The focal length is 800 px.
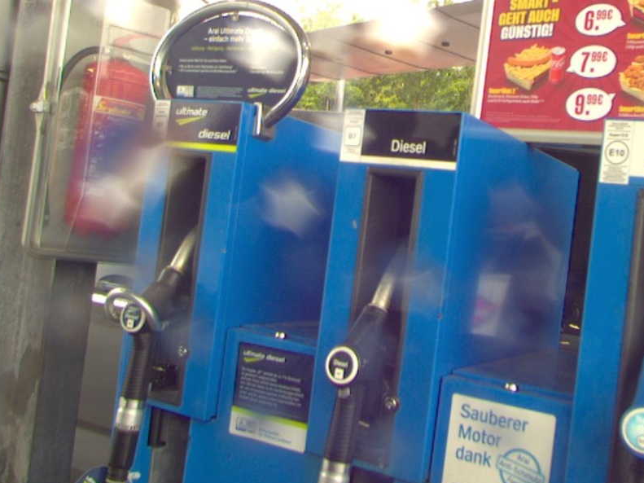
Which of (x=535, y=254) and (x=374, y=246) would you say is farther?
(x=374, y=246)

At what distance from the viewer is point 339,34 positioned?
13846mm

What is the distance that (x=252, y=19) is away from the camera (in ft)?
4.81

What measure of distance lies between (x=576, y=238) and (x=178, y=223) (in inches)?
40.7

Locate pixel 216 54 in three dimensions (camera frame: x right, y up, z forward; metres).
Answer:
(-0.18, 0.30, 1.35)

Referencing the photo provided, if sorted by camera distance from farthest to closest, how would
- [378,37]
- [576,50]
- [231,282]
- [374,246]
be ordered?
[378,37], [231,282], [374,246], [576,50]

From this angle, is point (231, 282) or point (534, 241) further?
point (231, 282)

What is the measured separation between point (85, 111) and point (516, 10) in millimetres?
950

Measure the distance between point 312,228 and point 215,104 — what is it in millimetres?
300

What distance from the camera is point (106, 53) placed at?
6.49 feet

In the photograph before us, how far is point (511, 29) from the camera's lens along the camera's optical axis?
1.46 meters

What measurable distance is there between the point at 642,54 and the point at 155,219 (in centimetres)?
109

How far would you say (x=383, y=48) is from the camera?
566 inches

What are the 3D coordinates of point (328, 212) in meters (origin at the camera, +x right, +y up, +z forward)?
(0.01, 0.06, 1.58)

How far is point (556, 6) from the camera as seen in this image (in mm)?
1264

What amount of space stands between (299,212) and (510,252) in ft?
1.41

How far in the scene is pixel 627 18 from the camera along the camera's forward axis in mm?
1352

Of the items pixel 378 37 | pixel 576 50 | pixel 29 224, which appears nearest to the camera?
pixel 576 50

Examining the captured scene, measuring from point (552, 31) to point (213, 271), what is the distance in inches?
70.4

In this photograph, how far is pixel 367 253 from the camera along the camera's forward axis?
1.70m

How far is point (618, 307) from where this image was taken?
2234mm

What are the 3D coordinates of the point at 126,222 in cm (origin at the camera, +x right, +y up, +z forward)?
(-45, 4, 188)

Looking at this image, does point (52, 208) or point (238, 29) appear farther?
point (52, 208)
